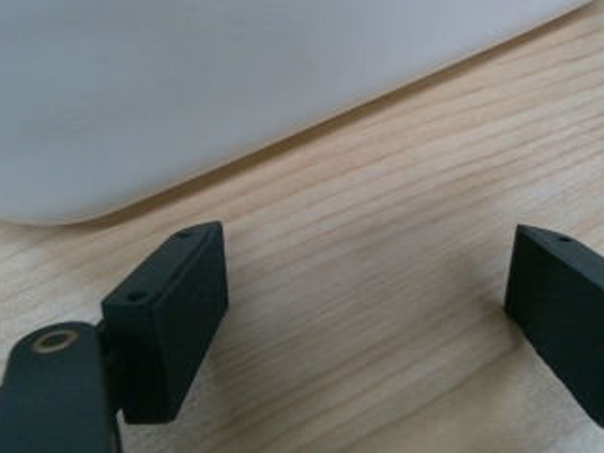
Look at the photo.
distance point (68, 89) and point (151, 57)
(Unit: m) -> 0.017 metres.
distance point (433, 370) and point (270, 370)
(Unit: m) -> 0.038 metres.
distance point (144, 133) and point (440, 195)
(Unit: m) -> 0.081 metres.
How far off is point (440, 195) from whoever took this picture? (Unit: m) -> 0.118 metres.
